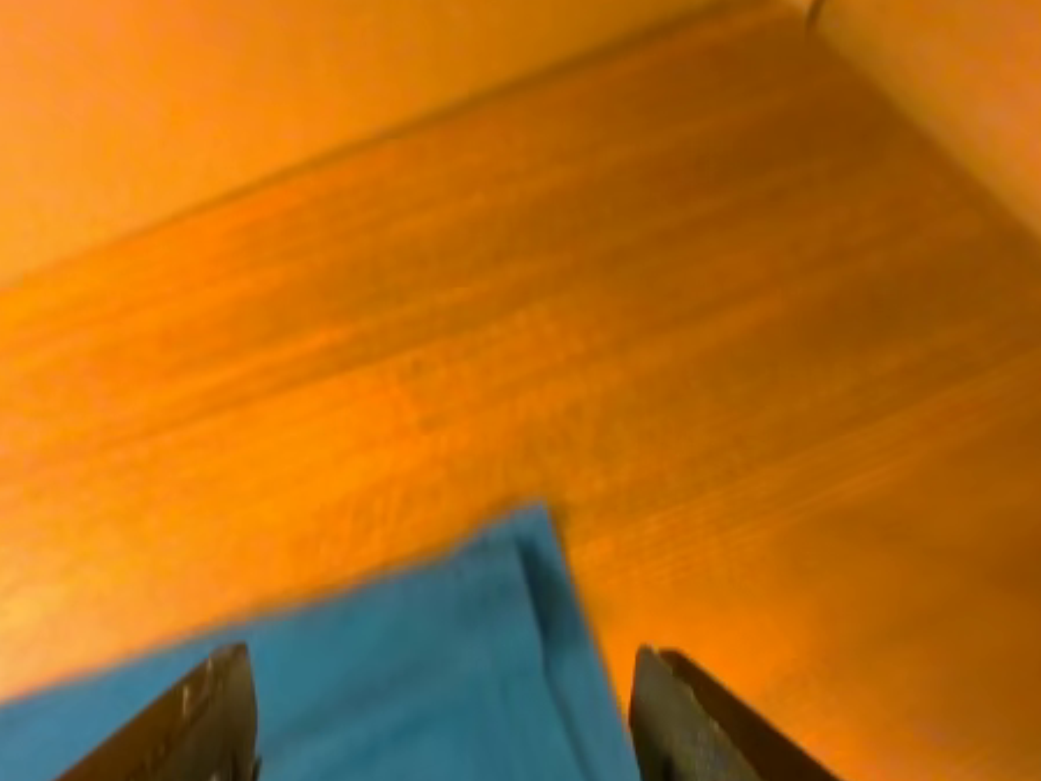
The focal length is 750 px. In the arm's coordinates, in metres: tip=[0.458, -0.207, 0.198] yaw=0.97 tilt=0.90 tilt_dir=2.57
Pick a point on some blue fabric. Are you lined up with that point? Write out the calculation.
Blue fabric: at (439, 719)
Spot straight below the gripper: (484, 753)
Offset right in the picture ≈ -0.017 m
Offset up in the picture ≈ 0.013 m
Picture right, in the arm's axes = (cos(yaw), sin(yaw)) = (cos(0.97), sin(0.97)) = (0.565, 0.825)
Picture up, in the arm's axes = (-sin(yaw), cos(yaw)) = (-0.825, 0.565)
Move = offset right × picture right + offset up × picture up = -0.017 × (0.565, 0.825) + 0.013 × (-0.825, 0.565) = (-0.020, -0.007) m
New position = tip + move = (0.458, -0.207) + (-0.020, -0.007) = (0.438, -0.214) m
Length of the move = √((-0.020)² + (-0.007)²) = 0.021 m
Lined up (within 0.02 m)? 0.021 ≥ 0.02, so no
